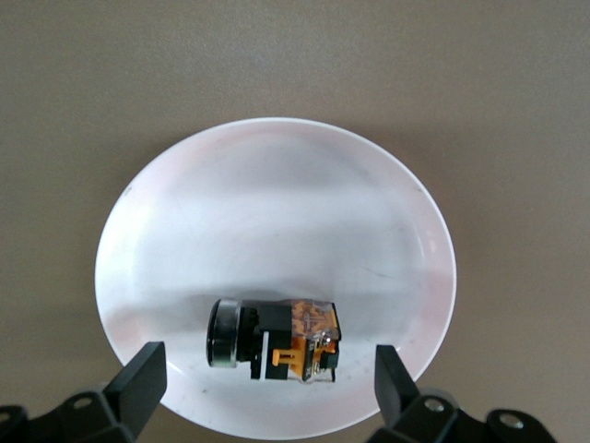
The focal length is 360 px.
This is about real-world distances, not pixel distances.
Query: Let me check the distance from pixel column 162, row 32 to pixel column 14, row 107.
Result: 8.1 cm
Query: Pixel column 551, row 272 from pixel column 265, row 392, distance?
Result: 18.6 cm
Query: What is the depth value of pixel column 293, row 413?
Result: 21.8 cm
Query: Along the viewing direction, how far away is pixel column 551, row 272?
Result: 20.8 cm
Query: What is the distance between the camera and pixel column 265, row 392?
Result: 22.0 cm
